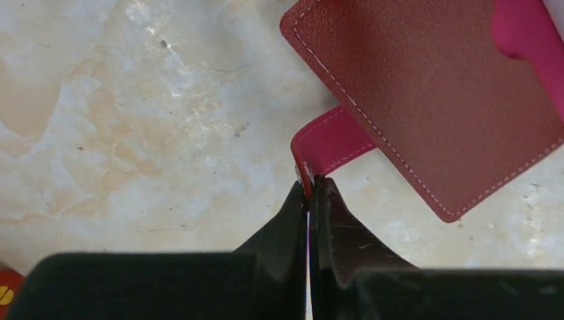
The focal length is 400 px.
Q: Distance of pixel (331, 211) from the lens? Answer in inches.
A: Roughly 4.3 inches.
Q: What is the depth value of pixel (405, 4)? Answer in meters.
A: The camera is 0.117 meters from pixel (405, 4).
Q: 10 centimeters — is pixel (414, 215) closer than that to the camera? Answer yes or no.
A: no
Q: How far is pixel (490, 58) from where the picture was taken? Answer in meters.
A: Depth: 0.123 meters.
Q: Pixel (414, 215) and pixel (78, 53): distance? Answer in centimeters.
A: Around 15.8 centimeters, point to point.
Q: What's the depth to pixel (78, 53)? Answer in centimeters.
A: I'd estimate 15.5 centimeters.
